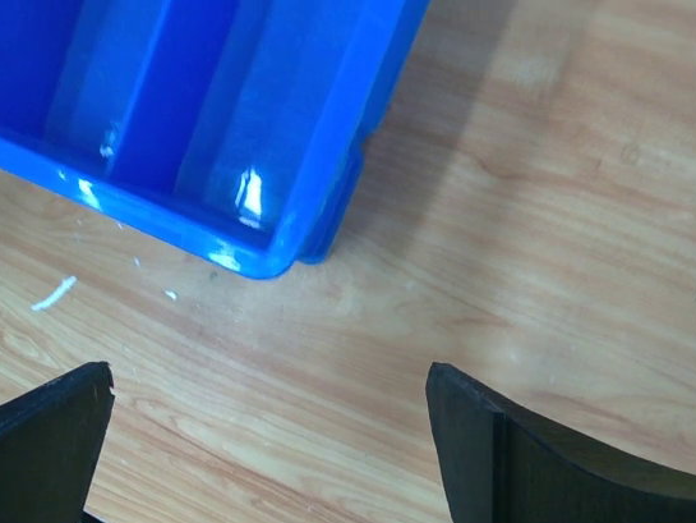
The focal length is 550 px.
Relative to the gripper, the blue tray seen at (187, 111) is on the left.
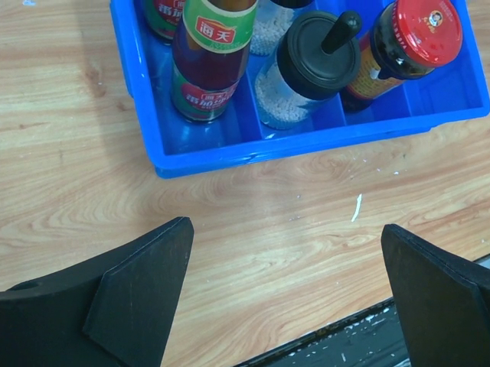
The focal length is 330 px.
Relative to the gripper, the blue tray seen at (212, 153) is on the left.
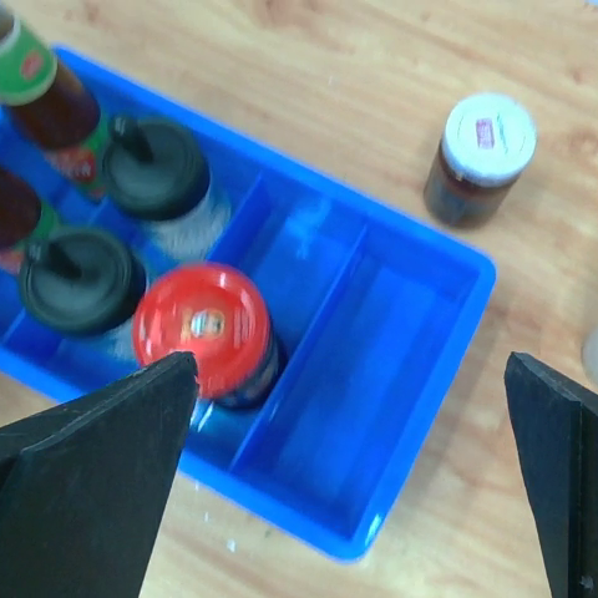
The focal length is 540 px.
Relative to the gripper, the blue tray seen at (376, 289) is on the right.
